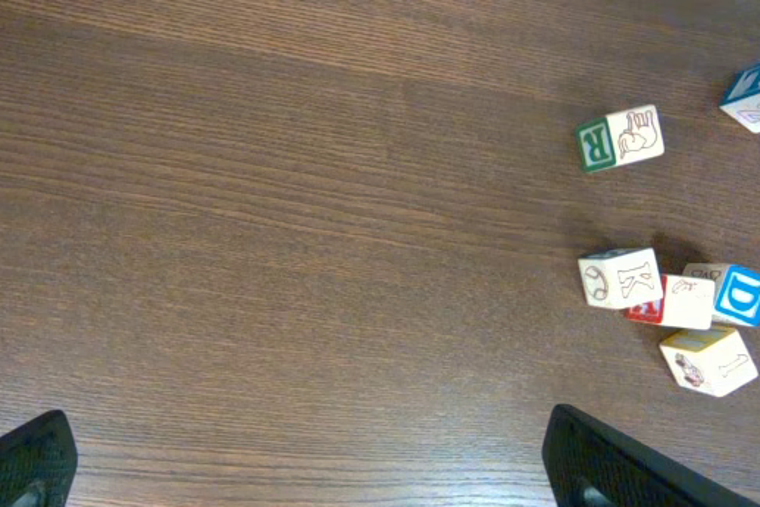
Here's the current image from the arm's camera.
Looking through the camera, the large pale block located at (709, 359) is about 28.0 centimeters away.
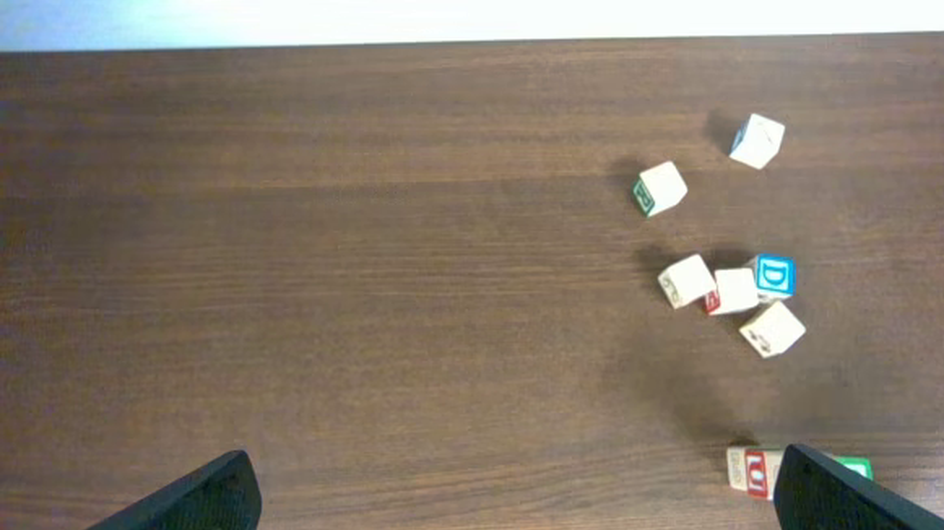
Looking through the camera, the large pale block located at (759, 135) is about 45.4 centimeters away.
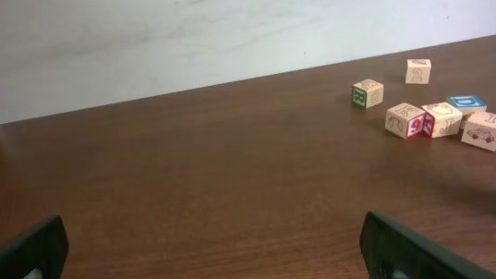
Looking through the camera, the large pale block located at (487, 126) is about 31.4 centimeters away.
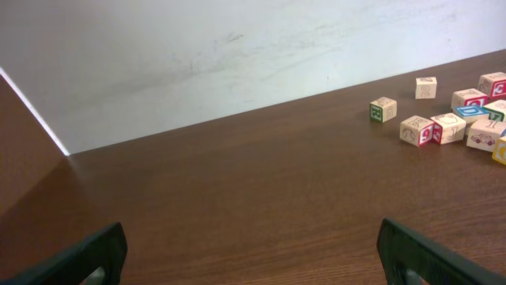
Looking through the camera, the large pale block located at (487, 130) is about 30.9 centimeters away.
